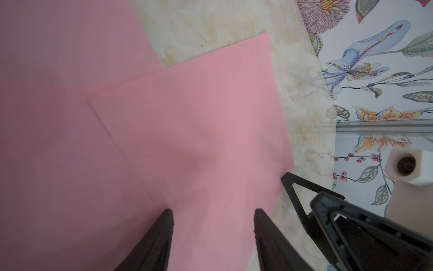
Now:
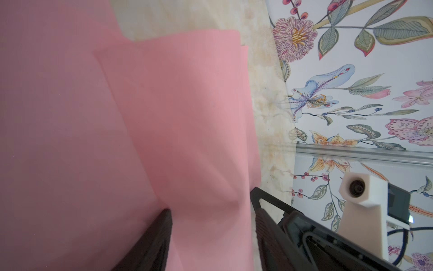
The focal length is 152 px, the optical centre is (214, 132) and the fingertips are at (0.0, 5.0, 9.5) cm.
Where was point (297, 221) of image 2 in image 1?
[324, 201]
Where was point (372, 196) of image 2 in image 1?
[425, 173]
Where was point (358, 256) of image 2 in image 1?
[396, 234]
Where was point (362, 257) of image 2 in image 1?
[400, 235]
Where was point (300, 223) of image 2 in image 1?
[327, 203]
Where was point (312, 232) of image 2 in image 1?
[341, 211]
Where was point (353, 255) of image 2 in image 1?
[390, 233]
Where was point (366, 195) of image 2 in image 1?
[417, 172]
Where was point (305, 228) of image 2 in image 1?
[333, 207]
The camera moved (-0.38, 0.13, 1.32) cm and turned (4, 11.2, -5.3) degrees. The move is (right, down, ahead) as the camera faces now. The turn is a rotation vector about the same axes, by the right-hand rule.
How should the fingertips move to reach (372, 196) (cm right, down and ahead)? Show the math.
Match in image 1: (425, 173)
Lens distortion: small
Without the rotation = (425, 173) rotated by (-4, -11.2, 5.3) degrees = (355, 190)
Parallax in x = 355 - 372 = -17 px
Pixels from centre = 355 - 214 = 141 px
Depth = (focal length * move right - pixels from centre * move ahead) / parallax = (152 * (-0.38) - 141 * 1.32) / (-17) = (-57.76 - 186.12) / (-17) = -243.88 / (-17) = 14.3 cm
Right of the camera: about 15.0 cm
Down from the camera: about 5.7 cm
Offset = (right, down, depth) - fingertips = (15.0, 5.7, 14.3) - (0.0, 5.0, 9.5) = (15.0, 0.7, 4.8) cm
Between the fingers? no
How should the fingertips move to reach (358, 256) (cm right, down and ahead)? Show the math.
Match in image 1: (396, 234)
Lens distortion: small
Without the rotation = (396, 234) rotated by (-4, -11.2, 5.3) degrees = (335, 243)
Parallax in x = 335 - 358 = -23 px
Pixels from centre = 335 - 214 = 121 px
Depth = (focal length * move right - pixels from centre * move ahead) / parallax = (152 * (-0.38) - 121 * 1.32) / (-23) = (-57.76 - 159.72) / (-23) = -217.48 / (-23) = 9.5 cm
Right of the camera: about 9.0 cm
Down from the camera: about 7.3 cm
Offset = (right, down, depth) - fingertips = (9.0, 7.3, 9.5) - (0.0, 5.0, 9.5) = (9.0, 2.3, 0.0) cm
Between the fingers? no
